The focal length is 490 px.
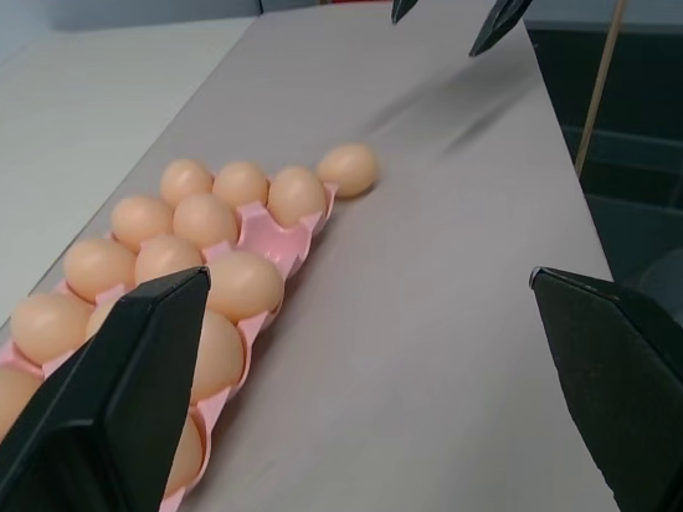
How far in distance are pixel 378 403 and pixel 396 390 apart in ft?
0.038

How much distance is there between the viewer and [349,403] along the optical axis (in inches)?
9.60

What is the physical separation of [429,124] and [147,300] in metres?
0.396

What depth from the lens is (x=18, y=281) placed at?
343 millimetres

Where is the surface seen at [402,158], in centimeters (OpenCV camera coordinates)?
(5.0, -8.0, 40.2)

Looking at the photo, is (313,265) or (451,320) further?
(313,265)

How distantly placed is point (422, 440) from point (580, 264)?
149 millimetres

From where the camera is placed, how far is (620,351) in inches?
2.93

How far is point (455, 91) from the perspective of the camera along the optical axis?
0.481 meters

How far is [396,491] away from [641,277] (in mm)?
359

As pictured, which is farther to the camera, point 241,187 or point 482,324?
point 241,187

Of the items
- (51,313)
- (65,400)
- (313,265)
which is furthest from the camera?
(313,265)

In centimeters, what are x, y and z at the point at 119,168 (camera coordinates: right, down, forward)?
(-20.7, -8.2, 44.8)

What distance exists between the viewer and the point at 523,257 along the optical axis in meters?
0.303

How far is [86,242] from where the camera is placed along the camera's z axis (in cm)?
28.7

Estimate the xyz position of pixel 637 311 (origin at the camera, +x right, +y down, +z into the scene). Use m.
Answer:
(0.045, 0.008, 0.075)

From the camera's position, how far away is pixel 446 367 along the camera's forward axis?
252 millimetres

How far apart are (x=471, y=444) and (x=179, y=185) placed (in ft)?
0.821

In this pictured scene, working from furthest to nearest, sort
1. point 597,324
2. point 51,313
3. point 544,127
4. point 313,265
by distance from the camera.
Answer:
point 544,127 > point 313,265 > point 51,313 > point 597,324

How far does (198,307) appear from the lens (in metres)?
0.093

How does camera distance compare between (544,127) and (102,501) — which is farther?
(544,127)

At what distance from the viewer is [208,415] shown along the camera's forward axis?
213mm

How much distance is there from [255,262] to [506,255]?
0.155 metres
